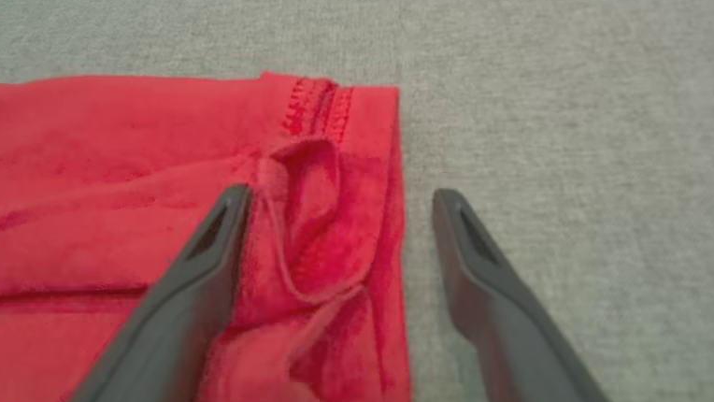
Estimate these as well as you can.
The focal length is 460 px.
Tell me how far into the scene the spot at (183, 144) sits, measured from the camera. Answer: approximately 12.0 cm
The spot at (685, 232) and the spot at (548, 0): distance? Answer: approximately 8.9 cm
Not the pixel distance, the real one: how far is the spot at (549, 265) from the spot at (492, 73)? Answer: approximately 6.1 cm
What's the distance to the spot at (133, 153) from the camera position? Answer: approximately 12.1 cm
Which is farther out, the spot at (685, 232) or the spot at (548, 0)? Answer: the spot at (548, 0)
Give me the depth of the spot at (213, 146). Answer: approximately 11.9 cm
